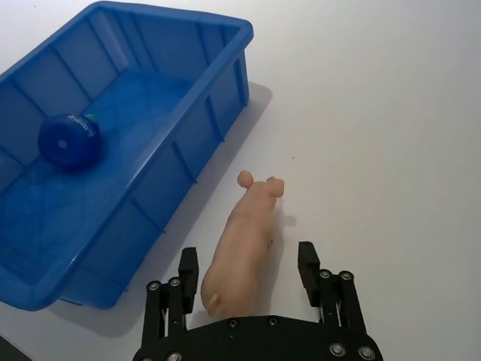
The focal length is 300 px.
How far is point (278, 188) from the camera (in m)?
0.183
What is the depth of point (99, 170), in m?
0.266
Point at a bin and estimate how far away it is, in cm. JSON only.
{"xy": [225, 91], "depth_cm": 23.8}
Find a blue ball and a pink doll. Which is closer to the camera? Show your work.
Blue ball: at (68, 141), depth ≈ 25.1 cm
Pink doll: at (241, 238), depth ≈ 16.2 cm
Compare the depths: 16.2 < 25.1
Closer: pink doll
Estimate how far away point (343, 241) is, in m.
0.202
